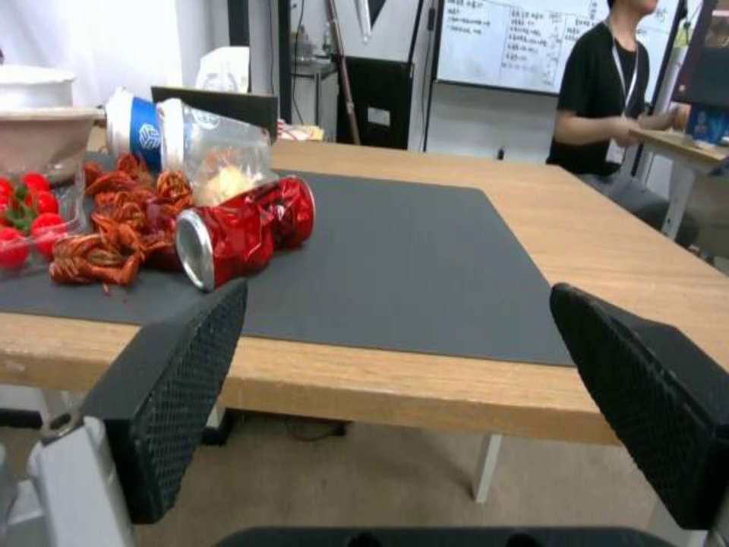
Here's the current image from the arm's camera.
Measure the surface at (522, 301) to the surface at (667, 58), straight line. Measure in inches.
108.0
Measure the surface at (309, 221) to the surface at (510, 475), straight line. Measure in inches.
41.5
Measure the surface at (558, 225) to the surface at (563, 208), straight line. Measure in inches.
3.2
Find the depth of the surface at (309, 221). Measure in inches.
15.0
